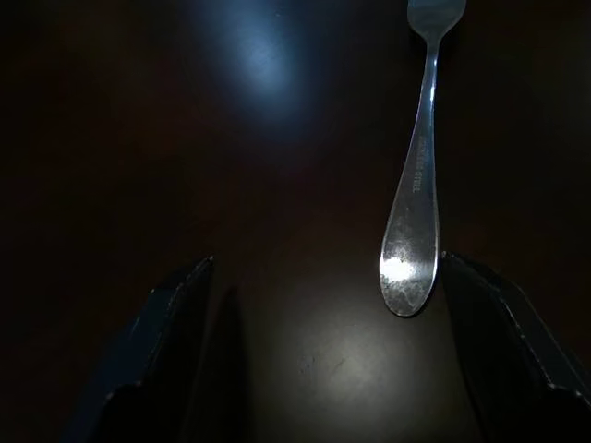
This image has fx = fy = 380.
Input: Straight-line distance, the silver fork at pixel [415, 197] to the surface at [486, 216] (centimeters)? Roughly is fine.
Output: About 2 cm
